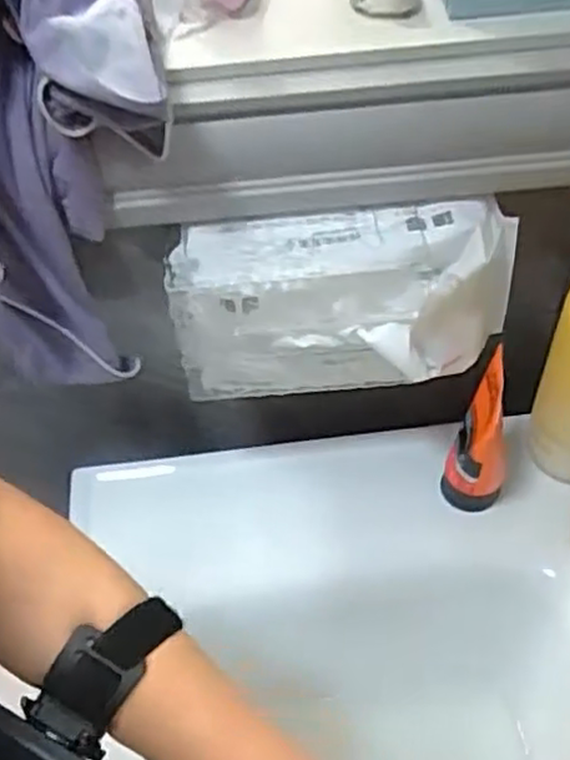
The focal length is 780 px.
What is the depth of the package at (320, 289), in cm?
54.1
